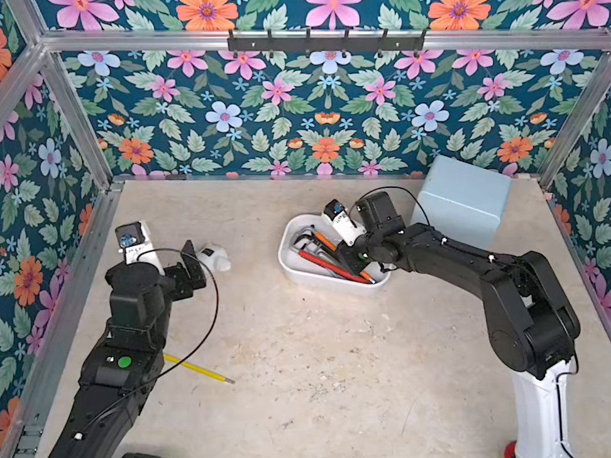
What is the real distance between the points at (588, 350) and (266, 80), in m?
0.89
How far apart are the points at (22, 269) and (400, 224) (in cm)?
75.4
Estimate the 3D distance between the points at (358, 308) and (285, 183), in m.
0.41
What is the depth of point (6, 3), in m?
0.87
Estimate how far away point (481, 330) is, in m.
0.95
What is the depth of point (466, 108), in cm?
111.2
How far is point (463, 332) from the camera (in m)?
0.96
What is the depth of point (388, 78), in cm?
105.0
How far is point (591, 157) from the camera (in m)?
1.08
